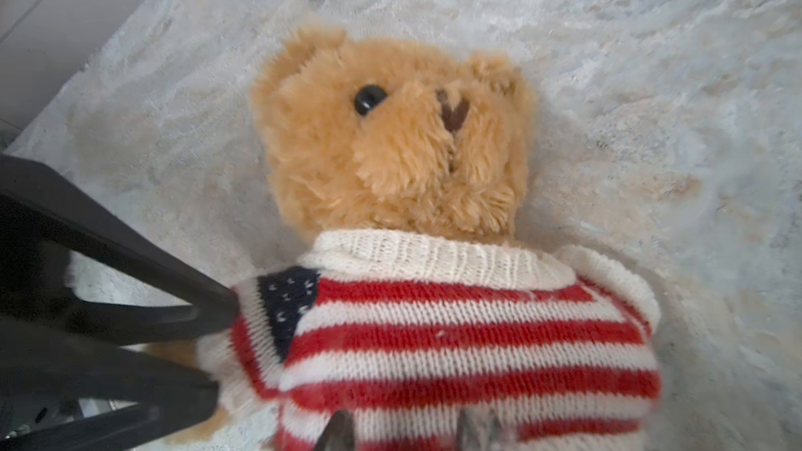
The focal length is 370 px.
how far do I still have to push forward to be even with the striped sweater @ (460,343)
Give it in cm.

2.6 centimetres

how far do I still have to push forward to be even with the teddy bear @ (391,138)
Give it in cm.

7.1 centimetres

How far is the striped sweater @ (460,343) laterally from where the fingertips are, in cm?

right: 2.1 centimetres

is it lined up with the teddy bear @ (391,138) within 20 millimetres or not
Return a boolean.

false

